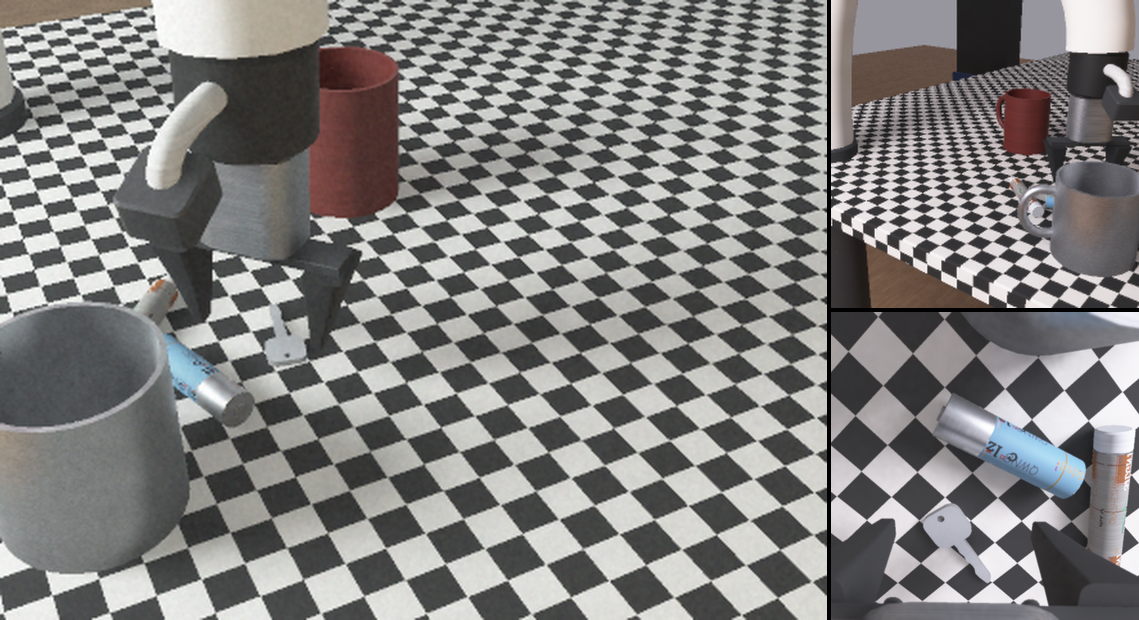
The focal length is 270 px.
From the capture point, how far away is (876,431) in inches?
5.20

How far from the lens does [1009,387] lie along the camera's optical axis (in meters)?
0.131

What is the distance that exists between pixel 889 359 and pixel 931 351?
0.020 metres

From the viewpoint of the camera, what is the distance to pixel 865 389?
125 mm

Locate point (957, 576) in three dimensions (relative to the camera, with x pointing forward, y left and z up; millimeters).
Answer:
(165, 16, -67)

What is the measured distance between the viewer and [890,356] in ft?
0.399

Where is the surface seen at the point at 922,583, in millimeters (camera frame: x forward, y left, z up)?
(164, 38, -71)

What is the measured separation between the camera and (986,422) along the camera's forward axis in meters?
0.116

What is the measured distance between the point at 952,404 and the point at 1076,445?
2.72 inches

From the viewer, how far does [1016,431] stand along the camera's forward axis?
0.121m

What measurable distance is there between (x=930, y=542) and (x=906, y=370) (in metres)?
0.093

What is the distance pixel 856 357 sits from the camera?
120 millimetres

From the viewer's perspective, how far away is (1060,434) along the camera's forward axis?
0.462 ft

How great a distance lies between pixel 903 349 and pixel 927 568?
11.9cm

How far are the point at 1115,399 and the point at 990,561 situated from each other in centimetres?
11.1

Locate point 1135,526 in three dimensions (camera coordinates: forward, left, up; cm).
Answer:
(16.3, -8.6, -3.5)

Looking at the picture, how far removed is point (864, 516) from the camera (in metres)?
0.146
